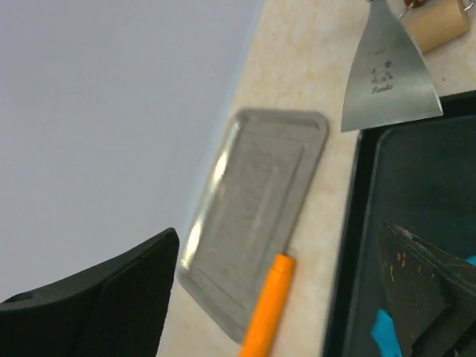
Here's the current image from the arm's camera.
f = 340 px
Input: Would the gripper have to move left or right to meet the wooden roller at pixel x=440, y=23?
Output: right
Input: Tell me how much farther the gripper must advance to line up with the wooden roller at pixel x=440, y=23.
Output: 11 in
